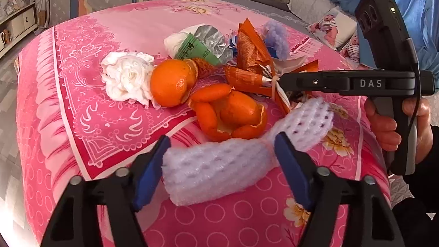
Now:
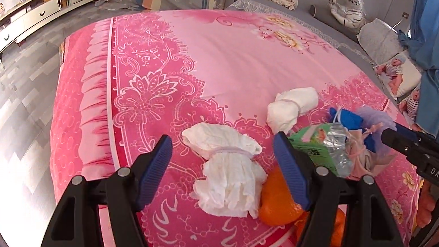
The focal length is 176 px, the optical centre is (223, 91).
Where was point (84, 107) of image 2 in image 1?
[39, 77]
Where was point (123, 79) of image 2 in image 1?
[65, 54]
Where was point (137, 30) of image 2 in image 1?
[73, 28]
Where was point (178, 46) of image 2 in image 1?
[103, 29]
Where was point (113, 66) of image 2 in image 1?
[57, 50]
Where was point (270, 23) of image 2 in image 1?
[184, 2]
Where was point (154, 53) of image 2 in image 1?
[85, 36]
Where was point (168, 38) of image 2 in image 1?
[96, 26]
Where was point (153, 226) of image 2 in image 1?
[80, 124]
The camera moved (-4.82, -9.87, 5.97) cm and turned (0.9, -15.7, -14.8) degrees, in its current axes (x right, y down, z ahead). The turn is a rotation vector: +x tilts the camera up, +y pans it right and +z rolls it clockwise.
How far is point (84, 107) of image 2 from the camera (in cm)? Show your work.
Same point in image 1: (39, 77)
Lens distortion: too large to triangulate
Depth by eye ≈ 15.3 cm
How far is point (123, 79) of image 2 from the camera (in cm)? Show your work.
Same point in image 1: (65, 54)
Lens distortion: too large to triangulate
Depth by eye ≈ 19.8 cm
